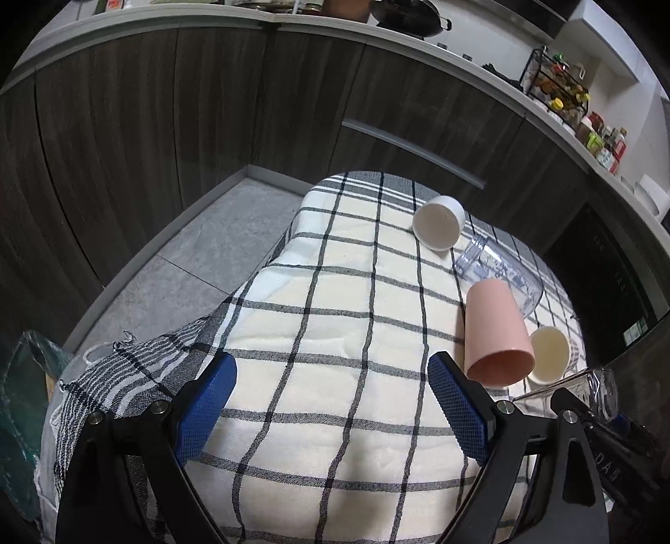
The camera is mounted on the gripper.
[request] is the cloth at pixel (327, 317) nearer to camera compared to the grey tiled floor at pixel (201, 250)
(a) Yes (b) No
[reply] (a) Yes
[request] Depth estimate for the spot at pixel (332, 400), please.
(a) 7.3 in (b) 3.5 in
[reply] (a) 7.3 in
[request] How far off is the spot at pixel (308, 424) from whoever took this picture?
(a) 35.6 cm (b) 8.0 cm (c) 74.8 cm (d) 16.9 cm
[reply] (d) 16.9 cm
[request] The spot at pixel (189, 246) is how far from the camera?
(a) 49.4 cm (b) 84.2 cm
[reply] (b) 84.2 cm
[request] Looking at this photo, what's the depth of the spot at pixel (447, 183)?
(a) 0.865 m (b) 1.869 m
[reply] (a) 0.865 m
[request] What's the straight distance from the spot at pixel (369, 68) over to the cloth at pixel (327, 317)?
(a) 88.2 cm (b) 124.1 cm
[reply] (a) 88.2 cm
